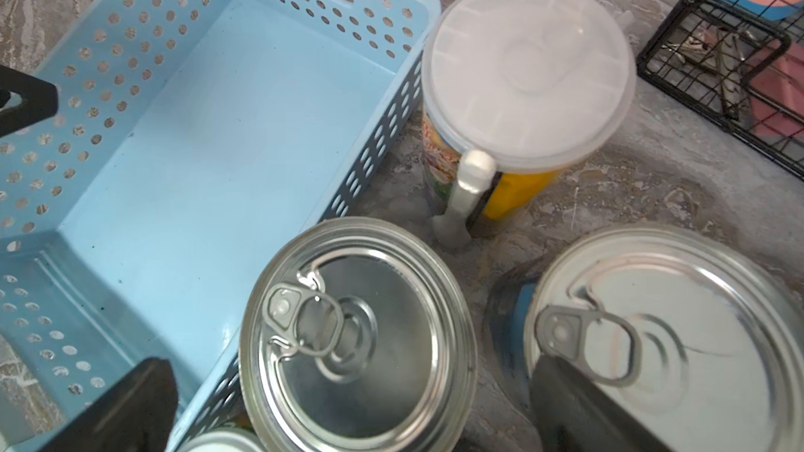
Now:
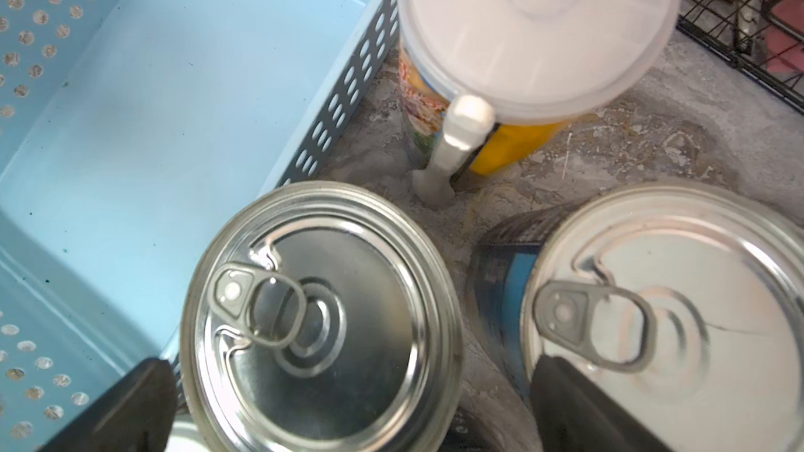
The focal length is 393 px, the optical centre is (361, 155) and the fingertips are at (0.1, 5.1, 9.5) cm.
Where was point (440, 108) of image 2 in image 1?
[455, 160]
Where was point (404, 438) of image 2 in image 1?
[425, 439]
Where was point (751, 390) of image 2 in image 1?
[726, 405]
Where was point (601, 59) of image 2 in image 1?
[576, 124]
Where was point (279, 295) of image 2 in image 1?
[321, 312]
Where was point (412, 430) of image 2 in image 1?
[432, 432]
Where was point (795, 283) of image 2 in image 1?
[758, 312]
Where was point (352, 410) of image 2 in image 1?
[381, 413]
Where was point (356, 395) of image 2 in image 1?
[384, 400]
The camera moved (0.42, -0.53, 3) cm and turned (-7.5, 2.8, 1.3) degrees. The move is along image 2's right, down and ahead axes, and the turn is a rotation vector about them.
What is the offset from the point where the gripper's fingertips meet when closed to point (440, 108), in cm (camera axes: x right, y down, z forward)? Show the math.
Match in image 1: (455, 160)
Lens distortion: small
With the camera's turn undone = (455, 160) rotated by (7.5, -2.8, -1.3) degrees = (435, 107)
Disparity in x = 435 − 440 = -5 px, too small to triangulate
Depth by eye ≈ 12.4 cm
Right of the camera = (x − centre x) × depth ÷ focal length = (440 − 361) × 12.4 ÷ 393 = 2.5 cm
Down from the camera = (y − centre y) × depth ÷ focal length = (108 − 155) × 12.4 ÷ 393 = -1.5 cm
From the fingertips = (right, down, depth) − fingertips = (2.5, -1.5, 12.4) − (0.1, 5.1, 9.5) = (2.4, -6.6, 2.9) cm
Between the fingers? no
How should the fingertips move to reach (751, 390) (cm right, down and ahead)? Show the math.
Match in image 1: (726, 405)
Lens distortion: small
With the camera's turn undone = (726, 405) rotated by (7.5, -2.8, -1.3) degrees = (674, 323)
Disparity in x = 674 − 751 = -77 px
Pixels from centre = 674 − 361 = 313 px
Depth = (focal length × move right − pixels from centre × move ahead) ÷ disparity = (393 × 0.42 − 313 × 3) ÷ (-77) = (165.06 − 939) ÷ (-77) = -773.94 ÷ (-77) = 10.1 cm
Right of the camera ≈ 10.1 cm
Down from the camera ≈ 5.7 cm
From the fingertips = (right, down, depth) − fingertips = (10.1, 5.7, 10.1) − (0.1, 5.1, 9.5) = (10.0, 0.6, 0.6) cm
Between the fingers? no
